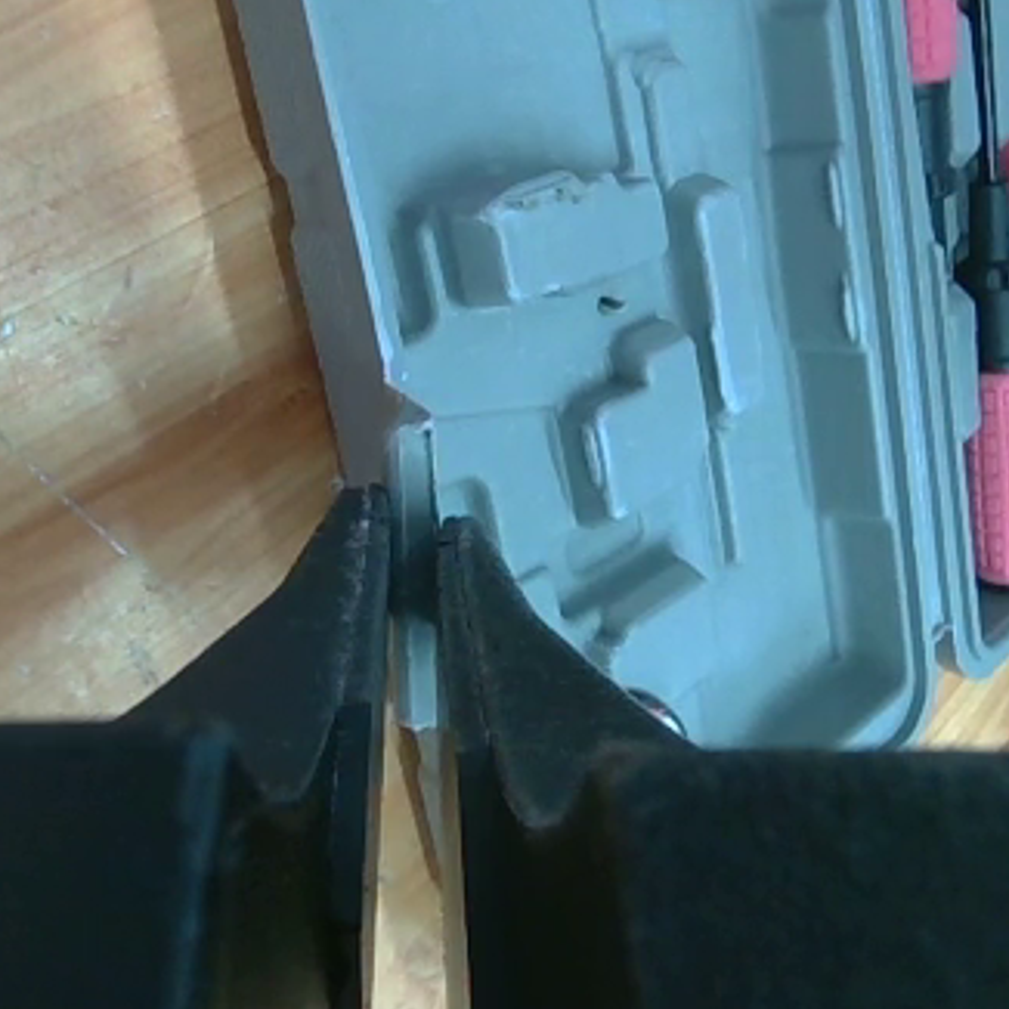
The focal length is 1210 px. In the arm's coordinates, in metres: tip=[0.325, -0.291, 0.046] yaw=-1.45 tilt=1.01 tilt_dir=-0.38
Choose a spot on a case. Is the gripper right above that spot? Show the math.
Case: at (608, 150)
Going straight down, the gripper lands at: (265, 496)
Offset right in the image ≈ 0.060 m
Offset up in the image ≈ 0.057 m
Image right, in the arm's axes = (cos(yaw), sin(yaw)) = (cos(-1.45), sin(-1.45)) = (0.121, -0.993)
Image up, in the arm's axes = (-sin(yaw), cos(yaw)) = (0.993, 0.121)
Move = offset right × image right + offset up × image up = 0.060 × (0.121, -0.993) + 0.057 × (0.993, 0.121) = (0.064, -0.053) m
New position = tip + move = (0.325, -0.291) + (0.064, -0.053) = (0.389, -0.344) m
Distance to move = √(0.064² + (-0.053)²) = 0.083 m
Lined up (within 0.02 m)? 0.083 ≥ 0.02, so no
